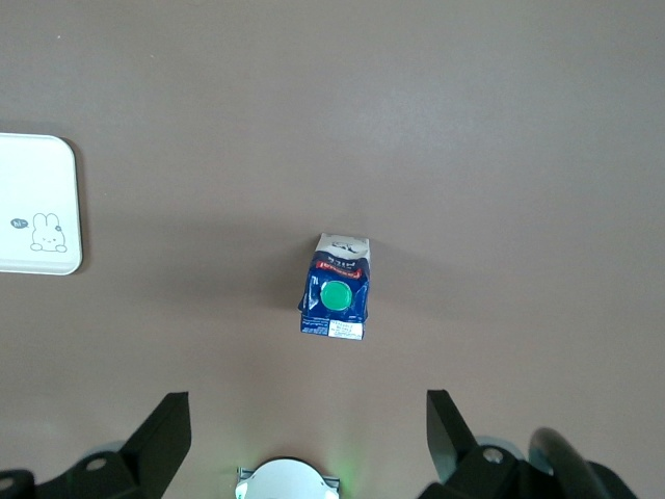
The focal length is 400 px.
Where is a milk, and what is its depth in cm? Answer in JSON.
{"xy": [335, 295], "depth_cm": 44.5}
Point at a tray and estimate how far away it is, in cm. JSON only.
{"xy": [30, 207], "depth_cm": 63.8}
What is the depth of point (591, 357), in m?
0.67
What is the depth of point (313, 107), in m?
0.59
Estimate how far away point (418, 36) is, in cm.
57.1
